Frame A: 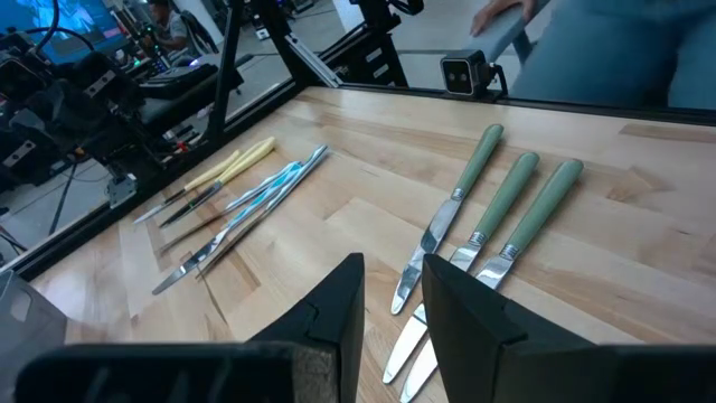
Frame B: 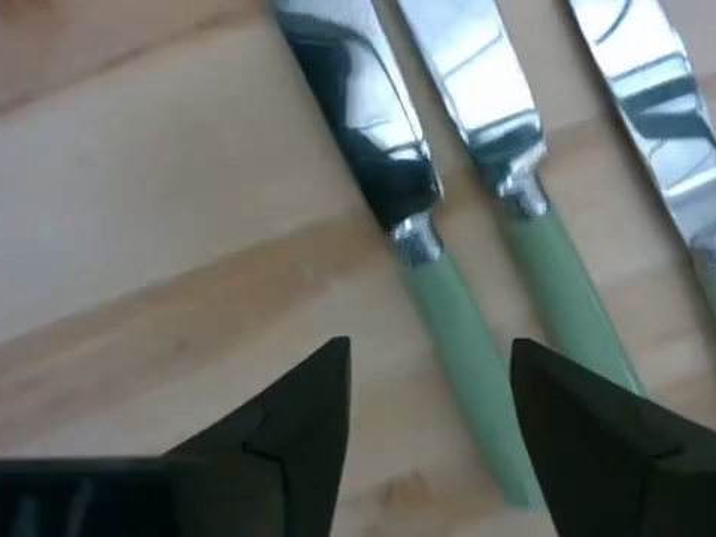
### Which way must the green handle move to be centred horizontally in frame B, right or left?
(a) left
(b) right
(a) left

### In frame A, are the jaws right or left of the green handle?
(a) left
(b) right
(a) left

